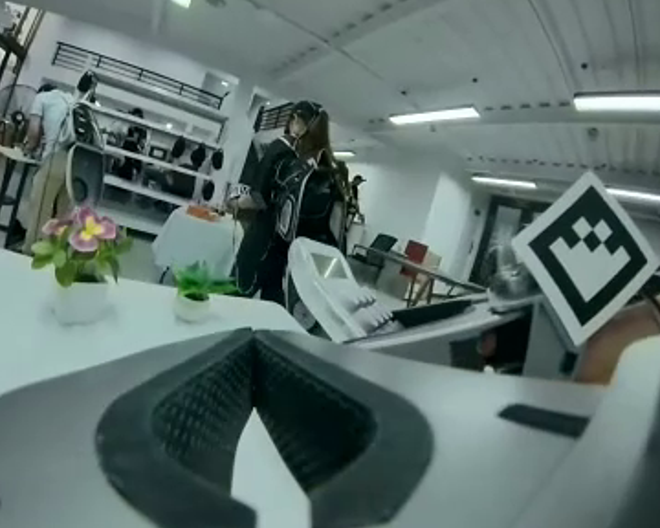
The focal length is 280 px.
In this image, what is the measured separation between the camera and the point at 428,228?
5207 mm

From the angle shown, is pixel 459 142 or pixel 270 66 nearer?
pixel 270 66

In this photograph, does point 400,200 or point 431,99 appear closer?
point 431,99

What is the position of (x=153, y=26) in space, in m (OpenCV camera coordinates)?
(-2.076, -2.923, 2.109)

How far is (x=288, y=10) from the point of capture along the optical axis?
1994mm

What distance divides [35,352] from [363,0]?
290.4cm

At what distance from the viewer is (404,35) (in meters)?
2.170

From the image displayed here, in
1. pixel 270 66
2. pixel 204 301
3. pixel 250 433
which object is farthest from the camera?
pixel 270 66

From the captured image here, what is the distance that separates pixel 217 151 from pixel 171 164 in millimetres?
624

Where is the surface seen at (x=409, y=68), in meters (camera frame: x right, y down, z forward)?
(1.055, -2.155, 2.746)

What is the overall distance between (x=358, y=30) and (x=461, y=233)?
15.308 ft

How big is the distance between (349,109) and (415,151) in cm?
158.7

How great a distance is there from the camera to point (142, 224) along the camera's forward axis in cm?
288.9

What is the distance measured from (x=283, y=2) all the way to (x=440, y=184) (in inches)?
161.08

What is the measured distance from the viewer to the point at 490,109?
3.194 metres

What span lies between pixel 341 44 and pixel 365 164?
11.534 ft

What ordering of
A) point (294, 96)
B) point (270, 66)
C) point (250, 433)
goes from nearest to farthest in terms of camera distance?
point (250, 433) < point (270, 66) < point (294, 96)

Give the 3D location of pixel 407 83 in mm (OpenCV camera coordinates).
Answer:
(1116, -2196, 3098)

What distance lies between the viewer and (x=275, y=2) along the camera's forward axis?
6.201 ft

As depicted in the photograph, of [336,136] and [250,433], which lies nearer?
[250,433]

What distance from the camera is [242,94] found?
11.297ft

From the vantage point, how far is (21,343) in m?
0.193

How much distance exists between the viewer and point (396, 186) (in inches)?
213.09
